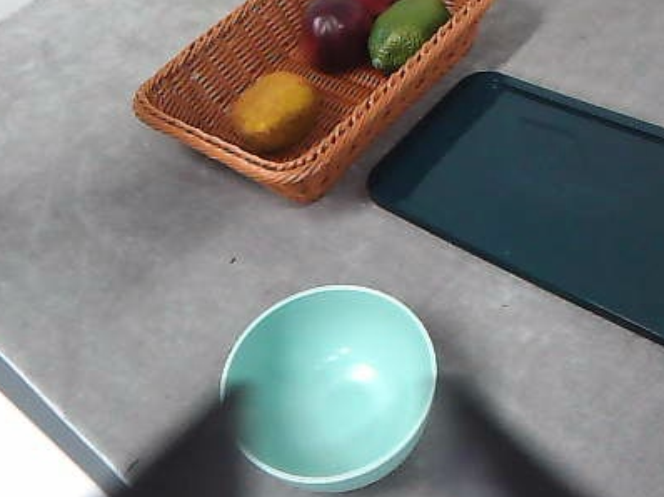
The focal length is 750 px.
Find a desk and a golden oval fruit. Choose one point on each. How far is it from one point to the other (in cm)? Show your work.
Desk: at (59, 207), depth ≈ 61.9 cm
Golden oval fruit: at (276, 109), depth ≈ 56.1 cm
Offset in the image plane ≈ 19.7 cm
Depth offset = 61.9 - 56.1 = 5.8 cm
Distance = sqrt(offset in the image plane^2 + depth offset^2) = sqrt(19.7^2 + 5.8^2) = 20.5 cm
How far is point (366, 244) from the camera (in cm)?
53.5
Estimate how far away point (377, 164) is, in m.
0.579
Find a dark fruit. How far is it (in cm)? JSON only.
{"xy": [336, 29], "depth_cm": 60.7}
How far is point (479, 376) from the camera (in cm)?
45.3
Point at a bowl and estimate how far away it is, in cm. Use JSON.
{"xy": [331, 384], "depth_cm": 45.4}
